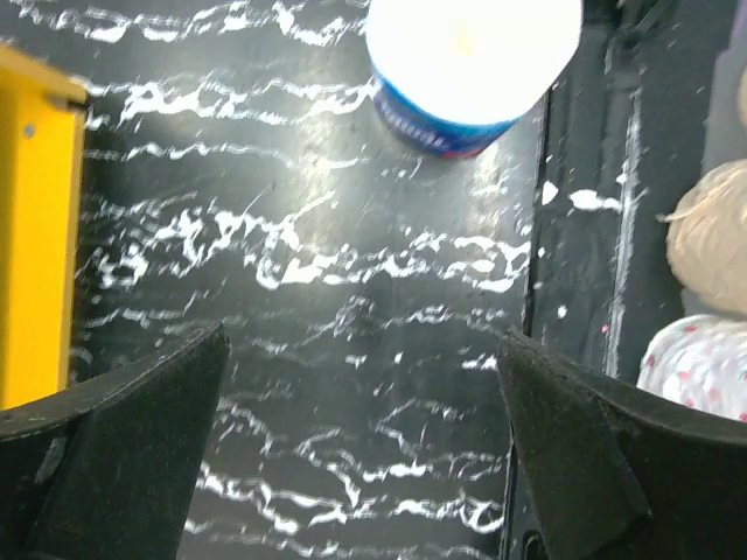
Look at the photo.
<question>Operator question: is the cream-wrapped roll at (706, 239) on the right of the gripper? (Y/N)</question>
<answer>Y.</answer>
<question>Depth of the cream-wrapped roll at (706, 239) from the viewer, in cm? Digits only.</question>
<answer>30.4</answer>
